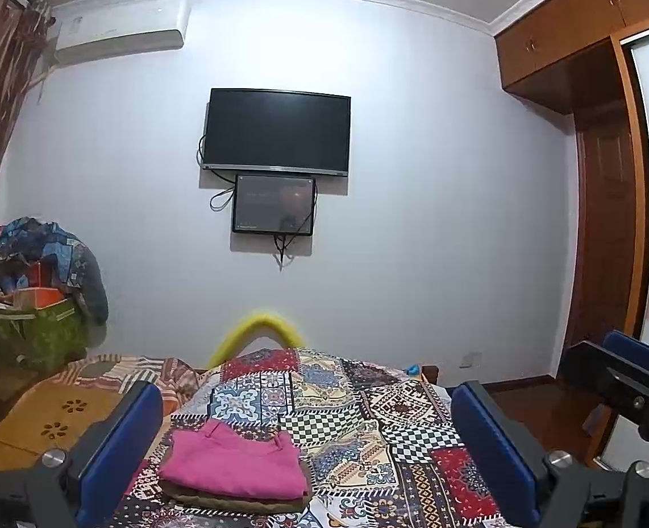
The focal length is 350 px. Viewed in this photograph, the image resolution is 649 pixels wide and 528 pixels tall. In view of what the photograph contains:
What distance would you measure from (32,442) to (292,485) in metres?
0.62

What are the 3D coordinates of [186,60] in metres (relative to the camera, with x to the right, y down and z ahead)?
(-0.736, -1.131, 1.579)

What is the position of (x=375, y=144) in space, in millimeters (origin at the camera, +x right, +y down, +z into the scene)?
(276, -643, 1792)

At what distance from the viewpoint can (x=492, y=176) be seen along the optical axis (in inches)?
75.97

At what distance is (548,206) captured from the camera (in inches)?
79.72

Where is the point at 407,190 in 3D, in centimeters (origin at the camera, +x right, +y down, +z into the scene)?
(45.1, -40.3, 184.5)

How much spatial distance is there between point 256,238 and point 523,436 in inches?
67.38

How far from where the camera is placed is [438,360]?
6.539 ft

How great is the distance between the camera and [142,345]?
1.67 m

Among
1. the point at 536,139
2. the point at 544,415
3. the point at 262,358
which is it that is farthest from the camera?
the point at 536,139

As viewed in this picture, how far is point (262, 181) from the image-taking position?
1646 mm

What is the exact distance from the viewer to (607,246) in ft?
5.59

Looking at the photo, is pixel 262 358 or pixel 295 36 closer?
pixel 262 358

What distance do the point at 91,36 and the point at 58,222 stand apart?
3.623 ft

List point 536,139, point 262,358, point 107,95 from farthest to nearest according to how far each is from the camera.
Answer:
point 536,139
point 107,95
point 262,358

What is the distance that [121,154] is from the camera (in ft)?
5.15

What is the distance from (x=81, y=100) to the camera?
4.888ft

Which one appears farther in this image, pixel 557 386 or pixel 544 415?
pixel 557 386

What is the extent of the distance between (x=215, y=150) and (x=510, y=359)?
2.24 meters

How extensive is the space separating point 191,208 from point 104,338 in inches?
34.49

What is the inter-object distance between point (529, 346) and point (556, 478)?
2544 millimetres

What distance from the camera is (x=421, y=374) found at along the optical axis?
125.2 cm

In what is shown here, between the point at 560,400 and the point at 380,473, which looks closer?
the point at 380,473
